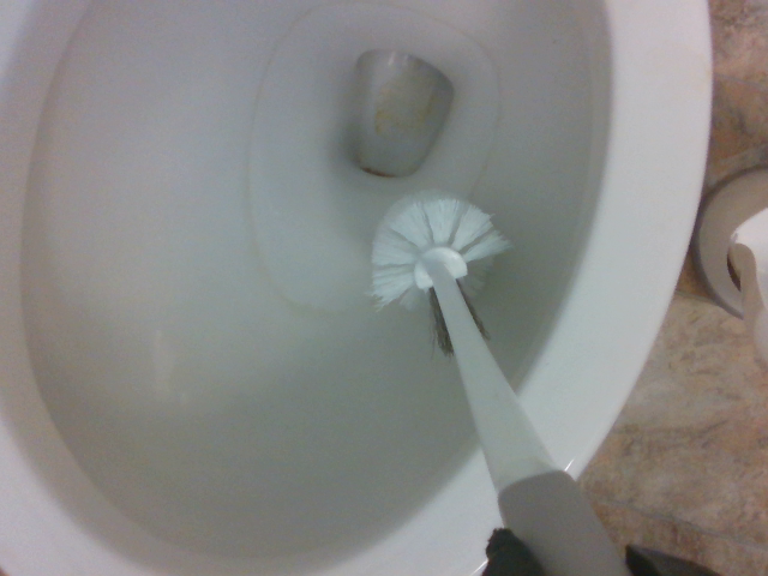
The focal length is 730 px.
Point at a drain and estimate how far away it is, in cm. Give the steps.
Pixel: (402, 108)
Opposite edges: (392, 177), (408, 54)
Apparent size = √((408 − 392)² + (177 − 54)²) = 124 px
Actual size ≈ 9.4 cm
Depth = focal length × actual size / apparent size = 730 × 9.4 / 124 = 55.3 cm
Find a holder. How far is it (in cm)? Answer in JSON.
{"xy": [735, 257], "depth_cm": 60.0}
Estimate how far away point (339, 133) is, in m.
0.546
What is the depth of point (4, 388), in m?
0.327
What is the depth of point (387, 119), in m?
0.584
